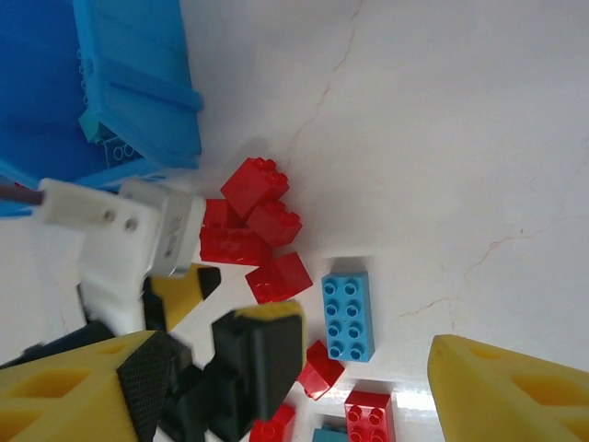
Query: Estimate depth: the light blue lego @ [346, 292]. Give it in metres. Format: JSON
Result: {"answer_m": 0.264}
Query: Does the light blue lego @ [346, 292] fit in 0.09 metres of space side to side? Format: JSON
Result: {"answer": true}
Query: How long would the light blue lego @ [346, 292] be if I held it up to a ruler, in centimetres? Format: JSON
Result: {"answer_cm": 6.5}
